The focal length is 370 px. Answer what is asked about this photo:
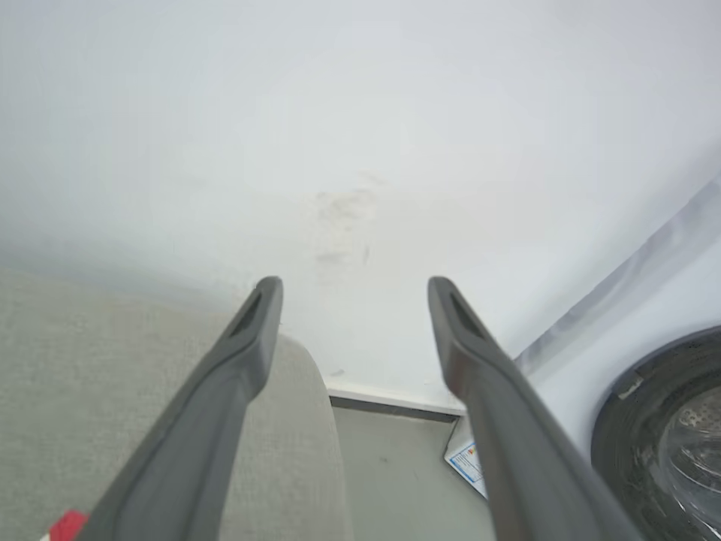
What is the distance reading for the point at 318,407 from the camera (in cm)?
36.8

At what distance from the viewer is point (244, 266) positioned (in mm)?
565

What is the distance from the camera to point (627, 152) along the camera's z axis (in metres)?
0.525

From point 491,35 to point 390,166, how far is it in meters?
0.186

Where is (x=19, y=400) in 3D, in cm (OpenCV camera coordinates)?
(-22.1, 8.4, 22.3)

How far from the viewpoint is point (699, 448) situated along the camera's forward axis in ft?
1.902

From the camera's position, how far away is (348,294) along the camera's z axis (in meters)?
0.638

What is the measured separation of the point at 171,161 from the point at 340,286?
1.029 feet

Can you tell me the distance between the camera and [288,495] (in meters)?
0.283

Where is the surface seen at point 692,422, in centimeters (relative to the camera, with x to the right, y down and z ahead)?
(52.5, 24.1, 57.3)

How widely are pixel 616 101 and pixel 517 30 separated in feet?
0.586

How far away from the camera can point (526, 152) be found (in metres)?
0.512

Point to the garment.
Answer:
(67, 524)

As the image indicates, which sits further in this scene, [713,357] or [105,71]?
[713,357]

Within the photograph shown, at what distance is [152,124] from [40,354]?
284mm

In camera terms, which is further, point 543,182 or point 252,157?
point 543,182

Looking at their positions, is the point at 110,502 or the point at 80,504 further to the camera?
the point at 80,504

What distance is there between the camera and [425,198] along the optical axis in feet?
1.761
